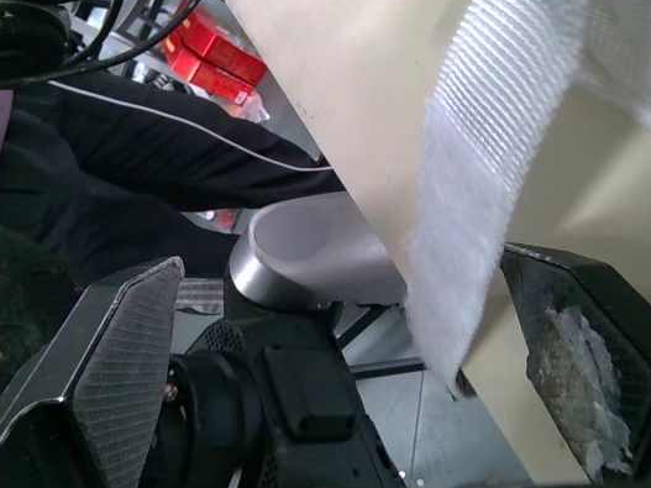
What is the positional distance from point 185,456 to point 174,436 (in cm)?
1.0

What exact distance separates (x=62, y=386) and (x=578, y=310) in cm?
7.5

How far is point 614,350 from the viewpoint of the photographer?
0.225ft

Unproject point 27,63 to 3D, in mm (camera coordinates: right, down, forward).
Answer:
(-152, -92, 234)

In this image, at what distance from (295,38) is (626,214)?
0.495ft

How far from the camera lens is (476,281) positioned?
0.101 meters

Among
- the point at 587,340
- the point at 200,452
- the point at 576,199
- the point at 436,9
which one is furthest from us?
the point at 200,452

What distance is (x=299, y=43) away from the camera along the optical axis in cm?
19.7

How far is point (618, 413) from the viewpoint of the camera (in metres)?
0.068

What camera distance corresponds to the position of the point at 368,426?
10.80 inches

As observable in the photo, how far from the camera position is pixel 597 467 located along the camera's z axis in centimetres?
7.3

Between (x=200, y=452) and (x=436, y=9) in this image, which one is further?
(x=200, y=452)

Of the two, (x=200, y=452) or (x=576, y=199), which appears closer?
(x=576, y=199)

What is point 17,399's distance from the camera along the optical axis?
0.060 metres

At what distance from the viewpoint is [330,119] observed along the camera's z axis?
0.173 meters

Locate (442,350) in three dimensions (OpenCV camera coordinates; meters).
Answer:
(0.027, 0.025, 0.114)

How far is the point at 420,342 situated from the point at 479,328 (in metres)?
0.021

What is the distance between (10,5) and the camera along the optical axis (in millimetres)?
210

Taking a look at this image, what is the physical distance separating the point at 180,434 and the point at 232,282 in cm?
15.3

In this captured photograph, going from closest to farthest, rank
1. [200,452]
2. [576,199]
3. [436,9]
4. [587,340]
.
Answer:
[587,340], [576,199], [436,9], [200,452]

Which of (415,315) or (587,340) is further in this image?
(415,315)

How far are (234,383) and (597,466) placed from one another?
0.639ft

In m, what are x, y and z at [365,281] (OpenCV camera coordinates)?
(0.027, 0.026, 0.342)
